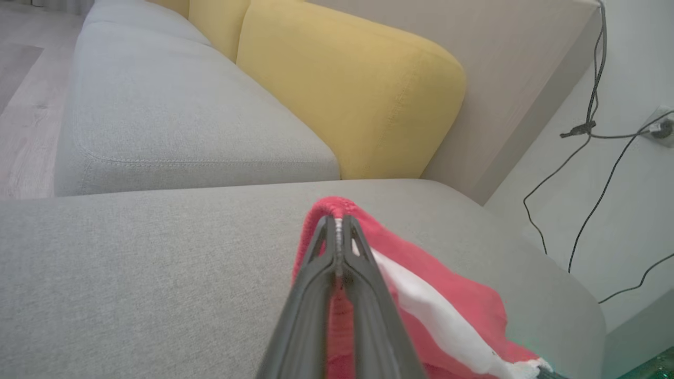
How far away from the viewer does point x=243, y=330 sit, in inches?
8.0 inches
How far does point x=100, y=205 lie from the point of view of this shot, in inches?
10.5 inches
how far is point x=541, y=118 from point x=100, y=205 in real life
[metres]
1.040 metres
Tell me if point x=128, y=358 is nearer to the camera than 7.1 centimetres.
no
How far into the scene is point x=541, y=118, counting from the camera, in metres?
0.765 metres
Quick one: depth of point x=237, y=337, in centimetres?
19.8 centimetres
